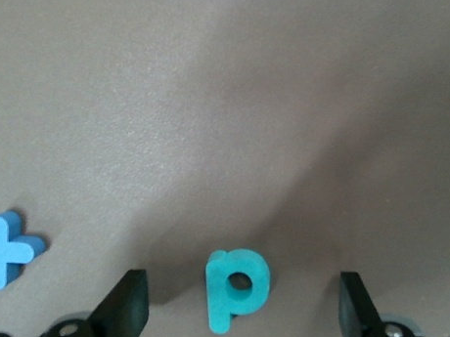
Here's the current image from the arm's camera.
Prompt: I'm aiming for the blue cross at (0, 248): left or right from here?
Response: left

